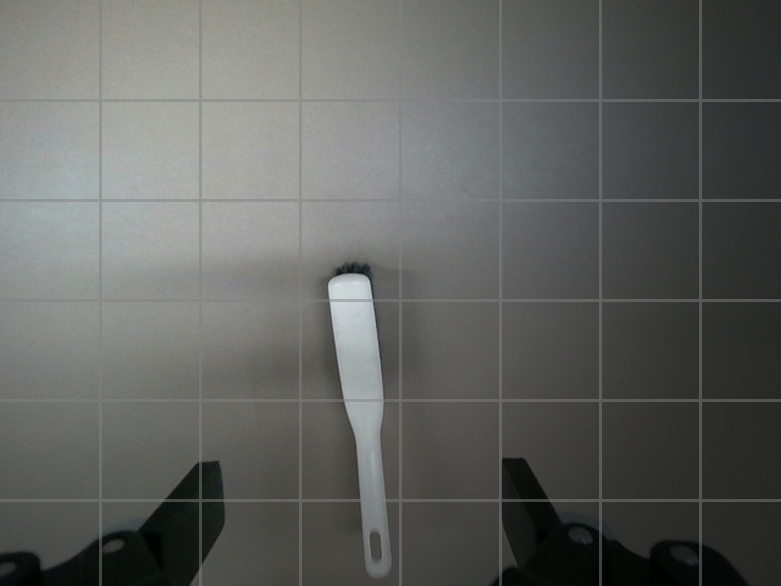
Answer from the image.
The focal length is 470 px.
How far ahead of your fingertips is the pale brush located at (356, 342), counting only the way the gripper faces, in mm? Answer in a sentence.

The gripper's remaining advance to be level with the pale brush located at (356, 342) is 280 mm.

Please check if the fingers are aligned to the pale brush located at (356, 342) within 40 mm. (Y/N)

Y

